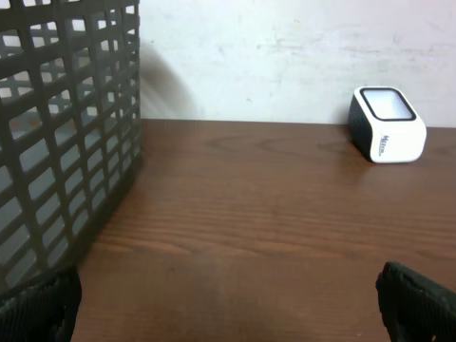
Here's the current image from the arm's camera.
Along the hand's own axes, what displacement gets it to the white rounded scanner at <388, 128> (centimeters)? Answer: The hand-frame displacement from the fingertips to the white rounded scanner at <388, 128> is 23.9 cm right, 7.1 cm down and 36.6 cm forward.
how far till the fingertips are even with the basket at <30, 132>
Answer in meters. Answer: Looking down the gripper's axis, the fingertips are behind the basket at <30, 132> by 0.116 m.
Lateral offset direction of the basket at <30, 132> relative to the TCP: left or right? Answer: The lateral correction needed for the basket at <30, 132> is to the left.
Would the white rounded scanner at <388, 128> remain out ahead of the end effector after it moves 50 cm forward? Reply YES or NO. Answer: NO
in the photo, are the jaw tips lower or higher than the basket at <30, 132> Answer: In the photo, the jaw tips appear lower than the basket at <30, 132>.
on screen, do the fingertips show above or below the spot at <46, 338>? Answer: In the picture, the fingertips are above the spot at <46, 338>.
